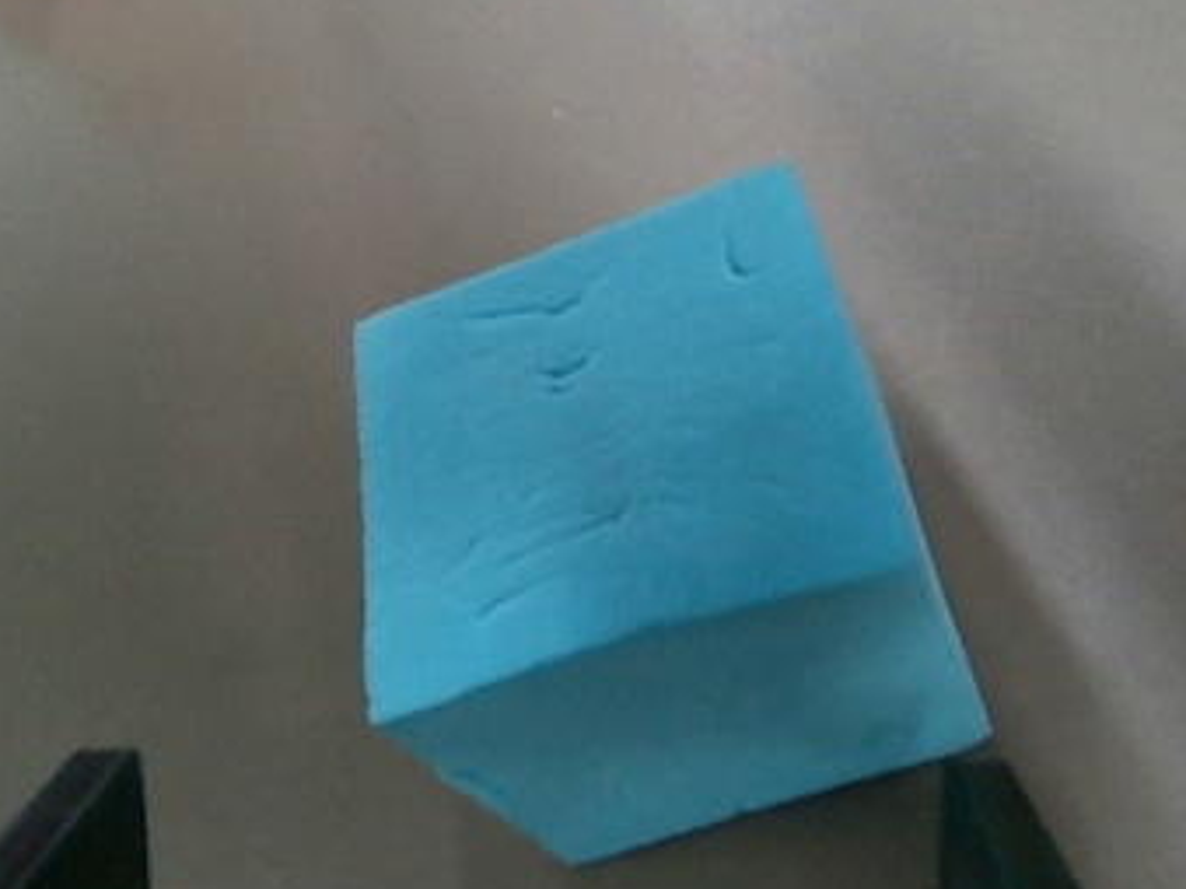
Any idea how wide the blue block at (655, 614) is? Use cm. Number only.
6.4
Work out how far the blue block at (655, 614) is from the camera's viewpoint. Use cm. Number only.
14.8
